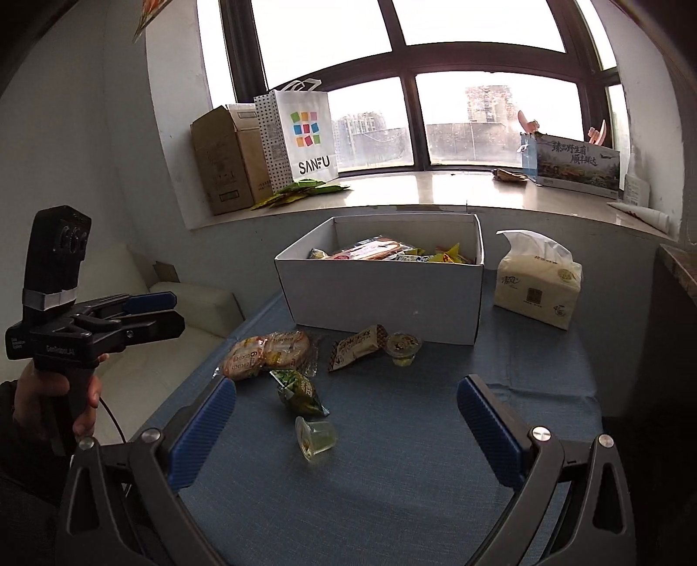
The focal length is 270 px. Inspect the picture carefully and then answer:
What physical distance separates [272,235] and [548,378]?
67.9 centimetres

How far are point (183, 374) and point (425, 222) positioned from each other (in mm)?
859

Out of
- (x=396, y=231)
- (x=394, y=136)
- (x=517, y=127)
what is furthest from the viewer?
(x=394, y=136)

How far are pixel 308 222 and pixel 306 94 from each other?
0.62 metres

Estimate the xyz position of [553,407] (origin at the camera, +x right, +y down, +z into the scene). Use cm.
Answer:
(23.6, 12.0, 21.5)

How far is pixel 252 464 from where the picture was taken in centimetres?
24.1

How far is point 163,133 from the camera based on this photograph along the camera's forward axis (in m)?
0.66

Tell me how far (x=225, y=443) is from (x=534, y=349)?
415mm

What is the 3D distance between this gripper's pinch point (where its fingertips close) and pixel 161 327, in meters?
0.12

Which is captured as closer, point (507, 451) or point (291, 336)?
point (507, 451)

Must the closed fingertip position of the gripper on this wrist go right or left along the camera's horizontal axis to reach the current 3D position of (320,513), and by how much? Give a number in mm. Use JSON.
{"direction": "left", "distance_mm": 22}

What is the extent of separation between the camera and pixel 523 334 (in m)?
0.32

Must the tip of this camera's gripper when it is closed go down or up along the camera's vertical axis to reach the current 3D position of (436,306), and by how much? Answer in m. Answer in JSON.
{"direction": "up", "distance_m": 0.029}

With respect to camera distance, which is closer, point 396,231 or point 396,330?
point 396,330

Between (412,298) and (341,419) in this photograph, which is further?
(412,298)

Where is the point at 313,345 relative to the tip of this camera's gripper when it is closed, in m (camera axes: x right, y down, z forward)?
(-0.045, 0.029, 0.260)

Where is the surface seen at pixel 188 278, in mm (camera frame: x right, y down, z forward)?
(-684, -97, 1042)

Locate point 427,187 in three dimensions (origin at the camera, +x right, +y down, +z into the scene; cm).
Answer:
(21.3, -28.7, 61.6)

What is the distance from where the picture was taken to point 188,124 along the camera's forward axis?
735 mm

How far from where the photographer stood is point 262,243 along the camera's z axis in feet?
2.37

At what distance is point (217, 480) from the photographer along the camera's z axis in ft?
0.73

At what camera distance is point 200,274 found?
0.97 meters

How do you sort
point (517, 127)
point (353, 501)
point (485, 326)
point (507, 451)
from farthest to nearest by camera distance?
point (517, 127), point (485, 326), point (353, 501), point (507, 451)

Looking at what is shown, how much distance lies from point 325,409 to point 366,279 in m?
0.17

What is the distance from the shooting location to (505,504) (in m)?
0.15

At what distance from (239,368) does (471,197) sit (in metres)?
0.54

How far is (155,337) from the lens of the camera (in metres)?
0.14
